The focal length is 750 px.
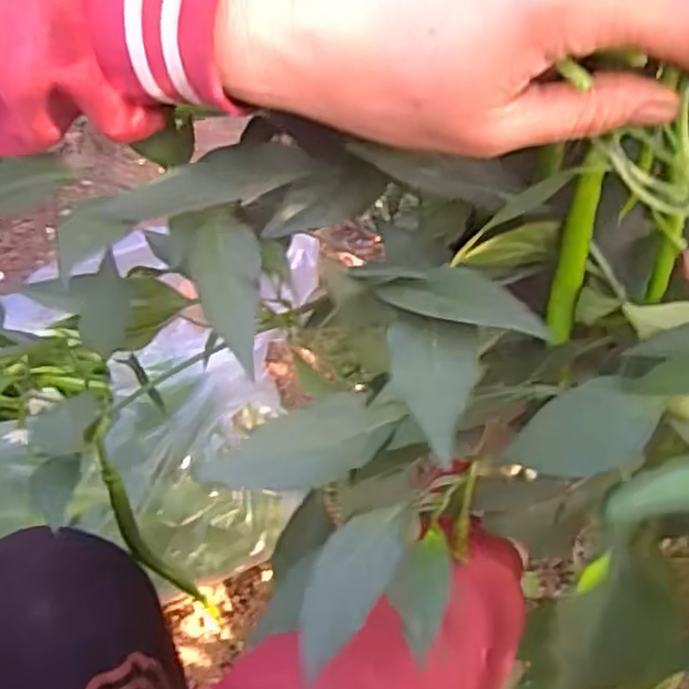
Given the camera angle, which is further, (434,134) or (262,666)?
(262,666)

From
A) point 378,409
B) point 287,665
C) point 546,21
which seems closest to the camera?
point 546,21

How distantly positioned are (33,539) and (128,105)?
0.260 meters

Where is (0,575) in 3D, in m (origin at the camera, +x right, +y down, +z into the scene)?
(-0.181, 0.121, 0.393)

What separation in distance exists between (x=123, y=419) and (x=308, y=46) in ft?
1.509

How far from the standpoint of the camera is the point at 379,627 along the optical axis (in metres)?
0.348

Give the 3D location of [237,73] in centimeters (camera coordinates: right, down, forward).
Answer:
(-3.4, -8.6, 23.8)

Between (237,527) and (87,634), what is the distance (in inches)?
14.06

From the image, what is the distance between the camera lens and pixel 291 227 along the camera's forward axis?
1.010 feet

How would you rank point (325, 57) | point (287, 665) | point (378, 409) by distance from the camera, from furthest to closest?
point (287, 665)
point (378, 409)
point (325, 57)

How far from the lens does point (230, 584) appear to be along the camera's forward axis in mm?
876

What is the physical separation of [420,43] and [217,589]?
2.505ft

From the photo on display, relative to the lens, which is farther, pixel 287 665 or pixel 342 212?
pixel 287 665

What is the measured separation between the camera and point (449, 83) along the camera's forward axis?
224mm

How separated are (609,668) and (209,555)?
48.3 cm

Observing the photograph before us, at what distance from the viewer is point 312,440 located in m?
0.282

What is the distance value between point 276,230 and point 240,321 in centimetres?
4.4

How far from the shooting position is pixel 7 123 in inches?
11.20

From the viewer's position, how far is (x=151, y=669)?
40.7 centimetres

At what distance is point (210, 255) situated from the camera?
28.5 cm

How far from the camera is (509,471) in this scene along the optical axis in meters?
0.319

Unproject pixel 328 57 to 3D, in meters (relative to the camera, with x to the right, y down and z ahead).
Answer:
(-0.005, -0.088, 0.231)
